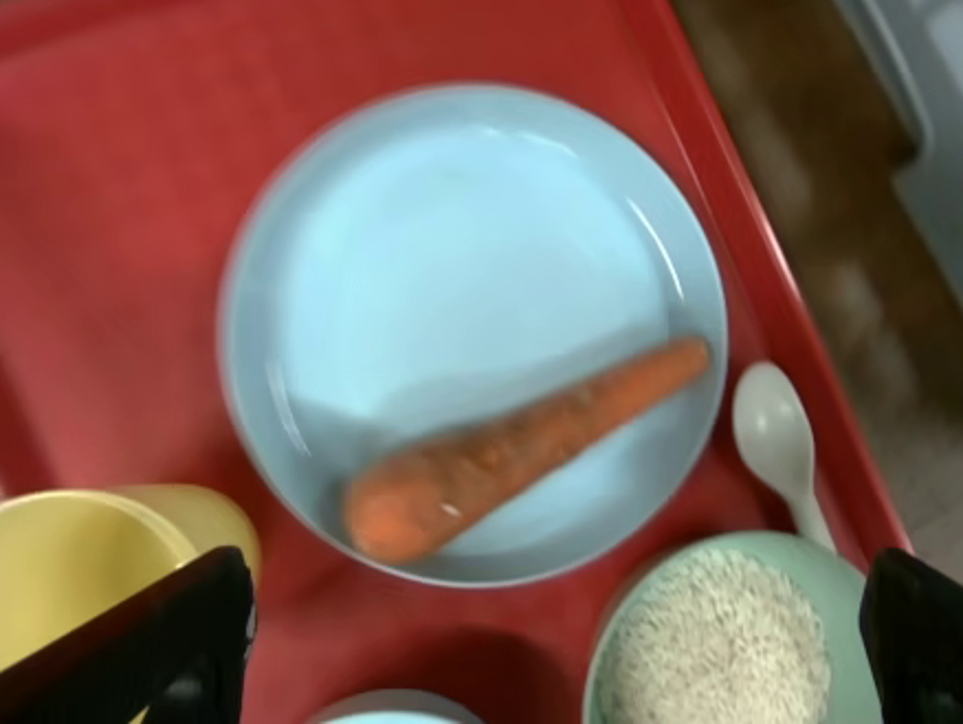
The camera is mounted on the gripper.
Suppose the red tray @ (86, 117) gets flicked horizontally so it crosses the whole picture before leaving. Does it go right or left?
right

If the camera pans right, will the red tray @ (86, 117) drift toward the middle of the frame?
no

